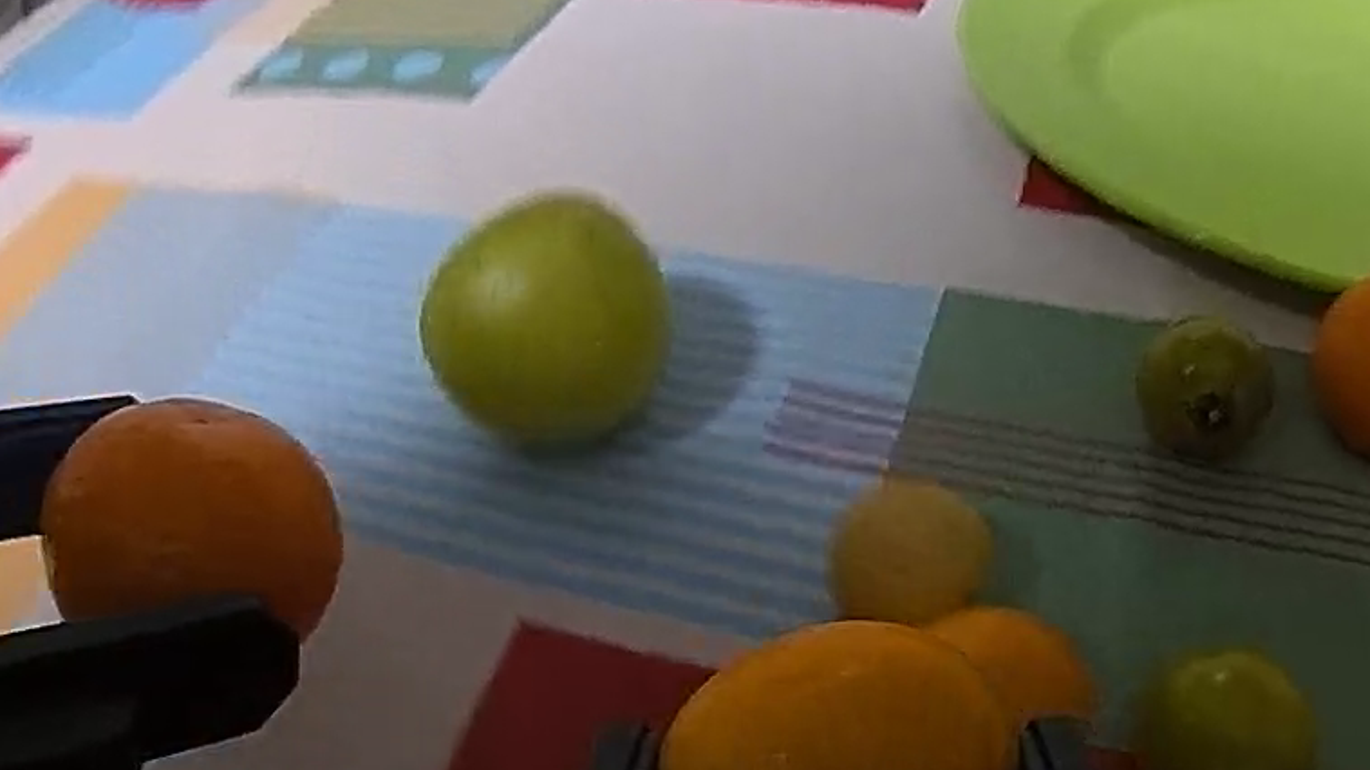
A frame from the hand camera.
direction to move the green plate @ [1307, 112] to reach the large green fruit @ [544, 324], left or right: left
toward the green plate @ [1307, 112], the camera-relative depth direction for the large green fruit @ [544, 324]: farther
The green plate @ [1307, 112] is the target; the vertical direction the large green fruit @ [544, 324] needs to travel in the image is up.
